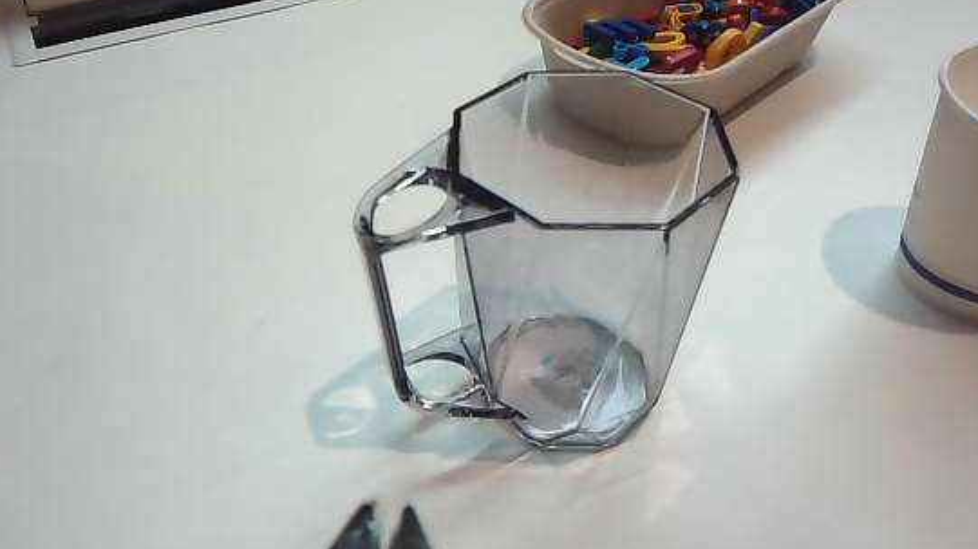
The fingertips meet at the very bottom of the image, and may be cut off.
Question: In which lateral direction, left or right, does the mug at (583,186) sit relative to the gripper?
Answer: right

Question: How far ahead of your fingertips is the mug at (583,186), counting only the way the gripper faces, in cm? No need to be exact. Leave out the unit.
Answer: 18

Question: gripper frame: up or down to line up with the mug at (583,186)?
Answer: down

